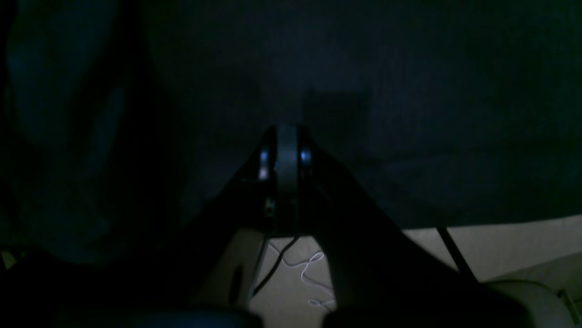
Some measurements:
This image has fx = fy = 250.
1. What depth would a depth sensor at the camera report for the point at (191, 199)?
About 7.2 in
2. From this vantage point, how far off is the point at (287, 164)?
About 3.4 in
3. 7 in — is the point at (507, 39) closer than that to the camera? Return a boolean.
True
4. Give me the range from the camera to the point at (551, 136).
About 5.2 in
